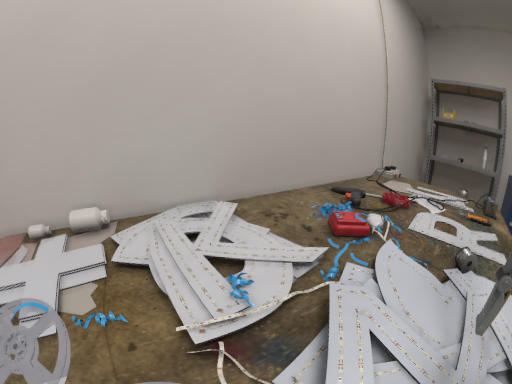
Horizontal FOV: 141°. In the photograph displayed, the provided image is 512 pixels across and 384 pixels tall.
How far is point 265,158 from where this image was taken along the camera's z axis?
2.296 ft

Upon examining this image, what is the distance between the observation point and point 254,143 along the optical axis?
66.0cm

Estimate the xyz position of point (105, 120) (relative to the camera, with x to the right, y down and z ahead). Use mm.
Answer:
(-373, -177, 402)

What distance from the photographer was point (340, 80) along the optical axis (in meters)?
0.810

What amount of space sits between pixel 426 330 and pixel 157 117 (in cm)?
67.7

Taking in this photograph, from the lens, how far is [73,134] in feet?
1.184

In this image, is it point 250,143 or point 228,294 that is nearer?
point 228,294

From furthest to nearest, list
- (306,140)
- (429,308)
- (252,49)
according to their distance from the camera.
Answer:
1. (306,140)
2. (252,49)
3. (429,308)

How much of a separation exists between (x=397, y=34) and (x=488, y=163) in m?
1.781

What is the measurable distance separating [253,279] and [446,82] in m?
2.544

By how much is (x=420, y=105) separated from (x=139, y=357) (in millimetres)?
2641

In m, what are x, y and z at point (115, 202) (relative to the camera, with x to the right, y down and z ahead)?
(-0.375, 0.028, 0.469)

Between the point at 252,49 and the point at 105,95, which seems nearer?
the point at 105,95

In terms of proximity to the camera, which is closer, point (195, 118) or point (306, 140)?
point (195, 118)

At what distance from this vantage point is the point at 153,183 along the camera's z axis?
0.518m

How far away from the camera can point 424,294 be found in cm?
21.9

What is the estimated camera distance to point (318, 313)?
241 millimetres

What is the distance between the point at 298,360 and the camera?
0.168m

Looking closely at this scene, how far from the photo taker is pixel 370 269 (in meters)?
0.312

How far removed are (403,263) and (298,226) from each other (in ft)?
0.865

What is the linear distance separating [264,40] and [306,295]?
0.720 m

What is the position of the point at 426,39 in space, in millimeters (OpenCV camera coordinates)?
(2217, -1983, 1524)

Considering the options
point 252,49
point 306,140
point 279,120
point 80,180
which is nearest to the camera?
point 80,180
